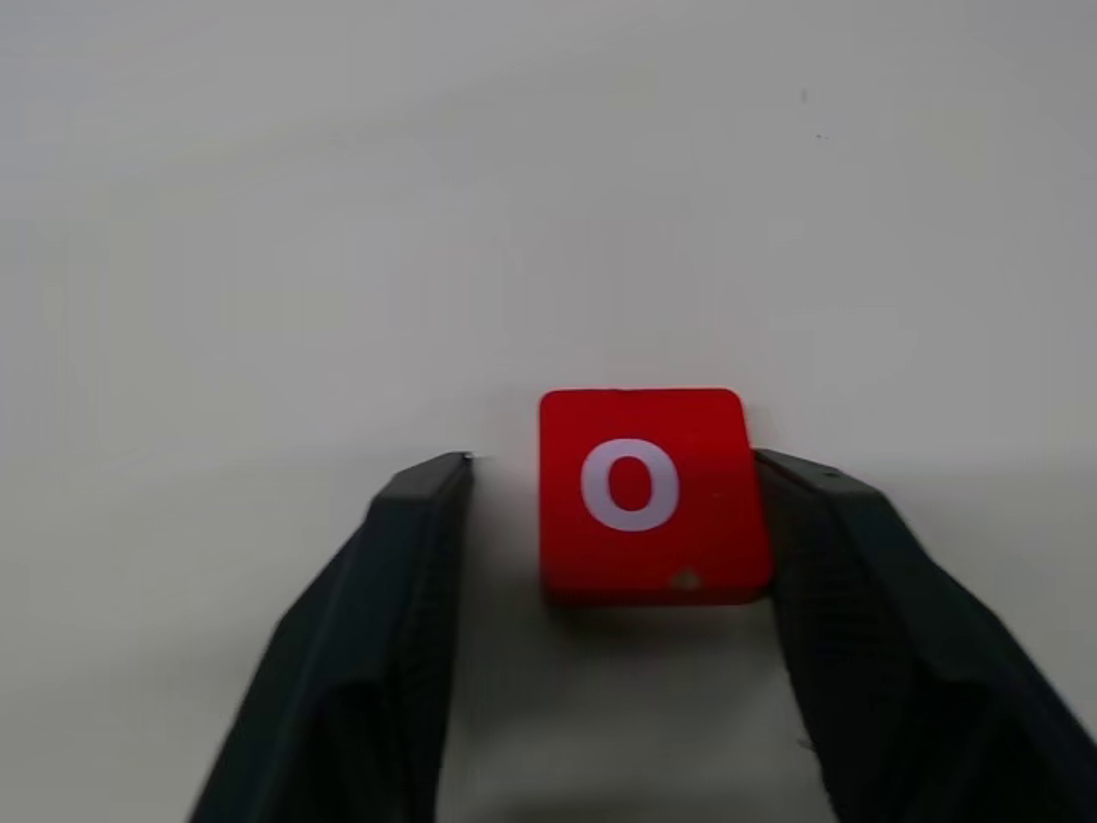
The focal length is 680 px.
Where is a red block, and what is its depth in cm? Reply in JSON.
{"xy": [648, 487], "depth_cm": 9.4}
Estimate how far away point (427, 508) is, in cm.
8.0
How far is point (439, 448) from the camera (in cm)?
10.9
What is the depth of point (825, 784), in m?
0.08
